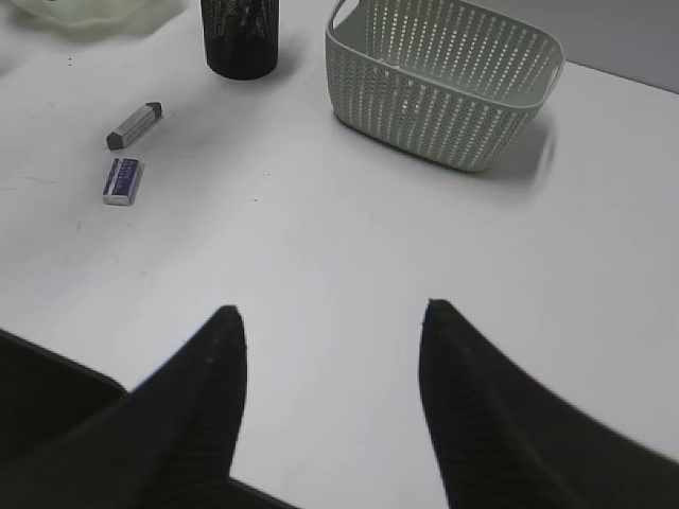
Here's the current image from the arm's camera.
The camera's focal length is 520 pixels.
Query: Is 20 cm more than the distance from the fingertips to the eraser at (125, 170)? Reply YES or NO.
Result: NO.
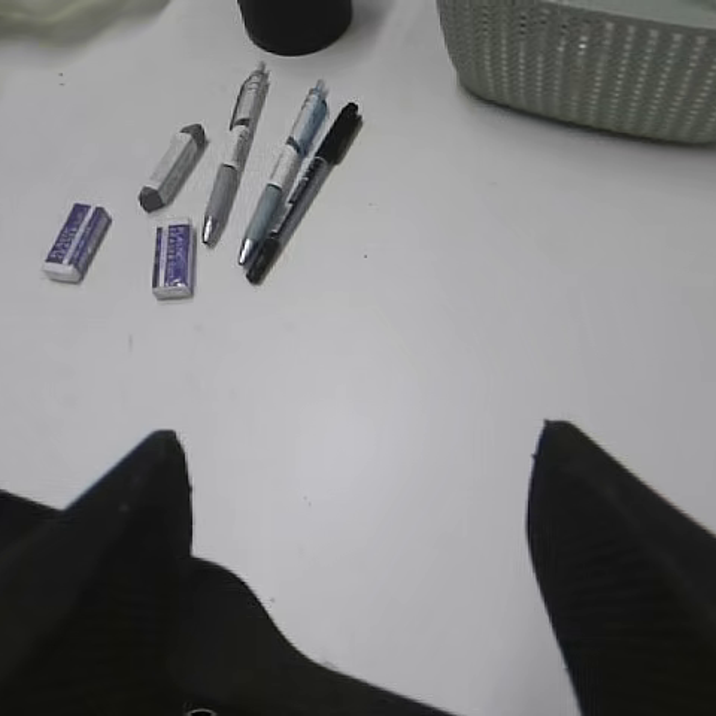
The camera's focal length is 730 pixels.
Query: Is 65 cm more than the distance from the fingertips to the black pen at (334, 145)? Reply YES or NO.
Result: YES.
